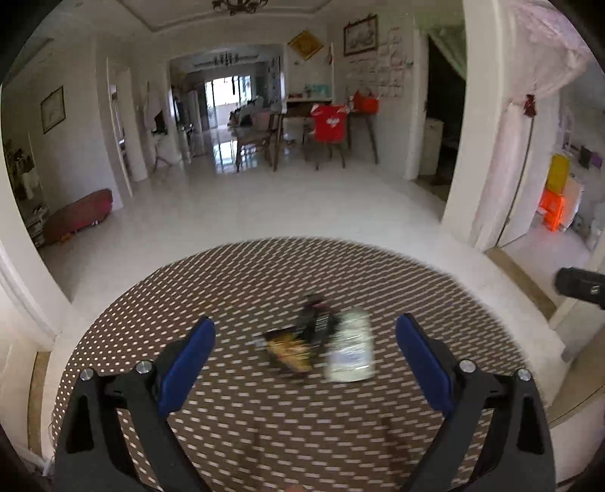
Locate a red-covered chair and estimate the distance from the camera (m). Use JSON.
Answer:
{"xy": [329, 125], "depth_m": 2.670}

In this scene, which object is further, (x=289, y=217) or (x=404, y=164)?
(x=404, y=164)

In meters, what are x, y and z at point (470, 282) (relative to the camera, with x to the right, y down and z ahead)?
(1.192, 0.212, 1.340)

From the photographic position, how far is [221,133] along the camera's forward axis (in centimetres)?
439.7

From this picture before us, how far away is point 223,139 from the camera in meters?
4.351

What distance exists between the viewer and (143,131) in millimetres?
3146

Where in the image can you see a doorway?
[560,204]

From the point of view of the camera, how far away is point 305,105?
12.677ft

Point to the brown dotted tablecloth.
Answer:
(235,288)

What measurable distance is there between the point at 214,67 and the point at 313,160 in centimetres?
347.7

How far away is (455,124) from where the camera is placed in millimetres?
2269

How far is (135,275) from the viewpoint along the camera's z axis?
144.7cm

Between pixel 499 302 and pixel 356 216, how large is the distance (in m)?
1.419

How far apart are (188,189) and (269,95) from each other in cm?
322.0

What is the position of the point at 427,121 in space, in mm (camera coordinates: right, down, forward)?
(1662, -1732, 2415)

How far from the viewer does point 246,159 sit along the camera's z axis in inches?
138.45

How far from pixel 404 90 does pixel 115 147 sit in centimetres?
405.0

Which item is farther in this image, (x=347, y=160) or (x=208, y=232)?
(x=347, y=160)

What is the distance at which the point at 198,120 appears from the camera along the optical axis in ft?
13.706

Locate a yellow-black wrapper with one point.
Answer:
(289, 350)

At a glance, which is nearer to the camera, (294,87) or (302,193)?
(302,193)
